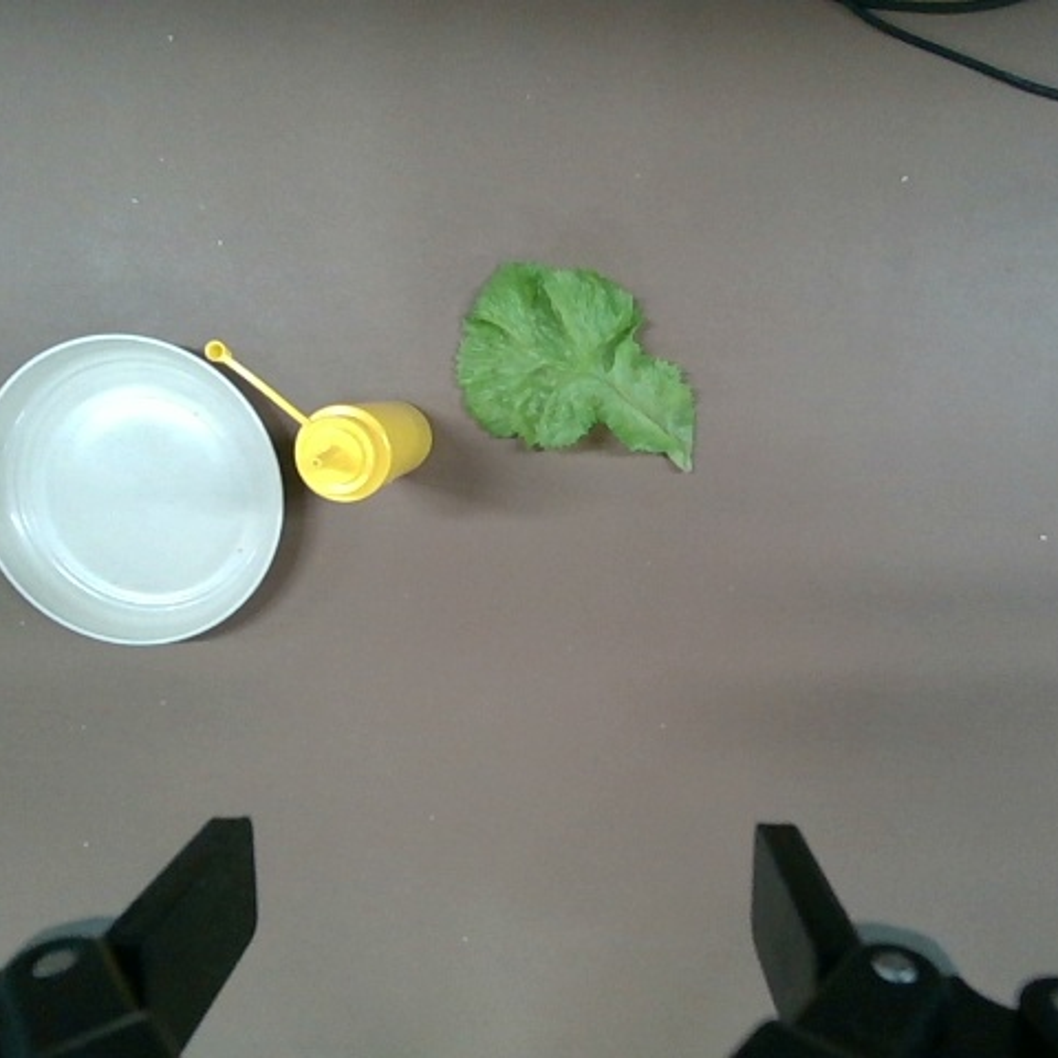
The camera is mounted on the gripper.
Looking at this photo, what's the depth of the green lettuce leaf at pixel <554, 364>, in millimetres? 538 millimetres.
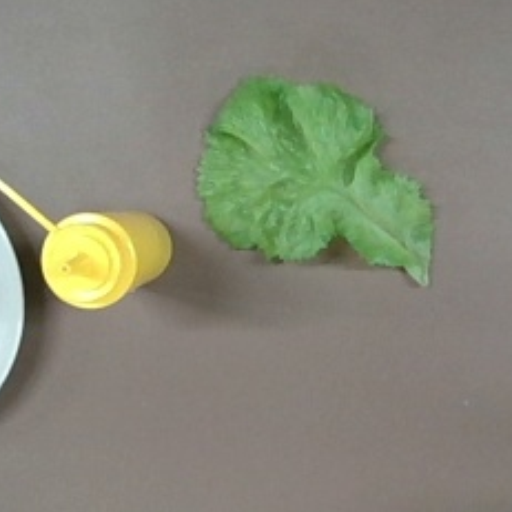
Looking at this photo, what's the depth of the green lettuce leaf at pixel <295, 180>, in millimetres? 547 millimetres.
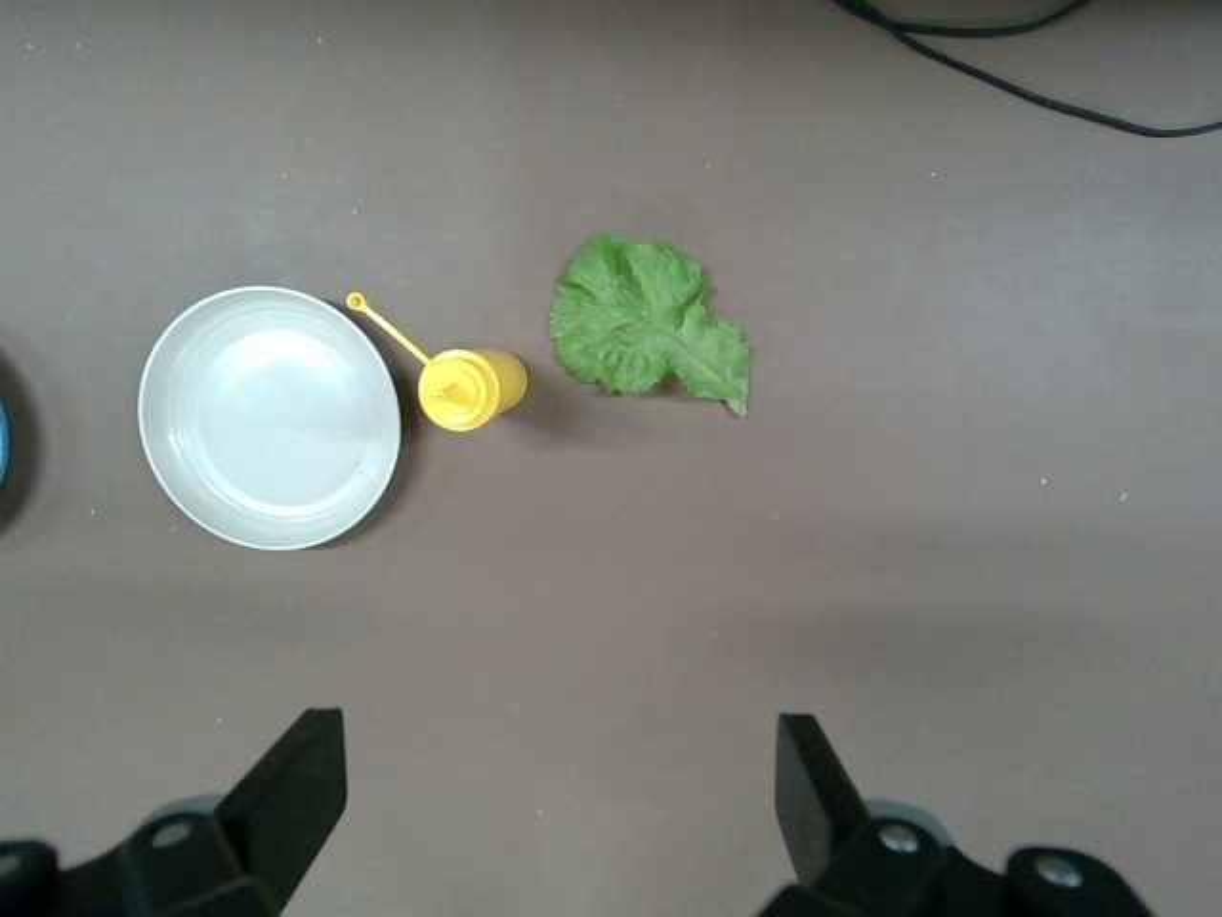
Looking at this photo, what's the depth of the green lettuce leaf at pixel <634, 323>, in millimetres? 551 millimetres.
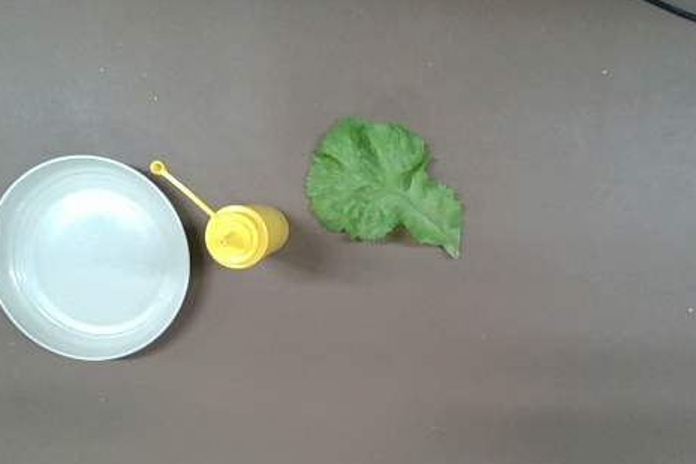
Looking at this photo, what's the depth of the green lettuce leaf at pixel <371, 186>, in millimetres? 556 millimetres.
